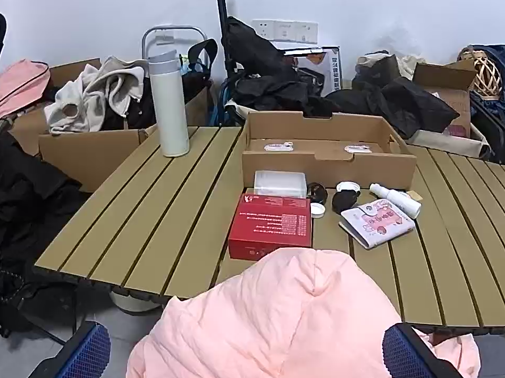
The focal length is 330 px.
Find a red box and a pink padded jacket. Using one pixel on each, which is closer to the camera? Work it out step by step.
Red box: at (266, 222), depth ≈ 42.9 cm
Pink padded jacket: at (269, 369), depth ≈ 25.2 cm
Comparison: 25.2 < 42.9
Closer to the camera: pink padded jacket
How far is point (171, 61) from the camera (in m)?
0.538
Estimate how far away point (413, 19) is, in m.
0.888
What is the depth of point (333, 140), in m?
0.693
